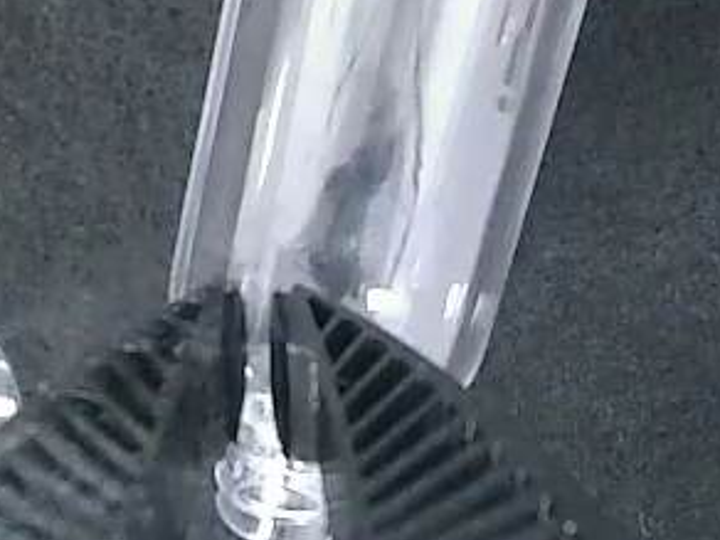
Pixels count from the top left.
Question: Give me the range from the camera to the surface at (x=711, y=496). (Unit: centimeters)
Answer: 17.8 centimeters

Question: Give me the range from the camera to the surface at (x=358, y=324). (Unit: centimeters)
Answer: 13.0 centimeters

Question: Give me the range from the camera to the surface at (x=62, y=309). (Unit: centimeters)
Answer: 17.1 centimeters

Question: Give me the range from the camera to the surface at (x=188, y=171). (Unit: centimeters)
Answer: 16.4 centimeters

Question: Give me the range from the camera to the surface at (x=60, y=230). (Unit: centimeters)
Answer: 16.7 centimeters

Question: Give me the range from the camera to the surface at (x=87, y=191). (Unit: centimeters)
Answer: 16.5 centimeters

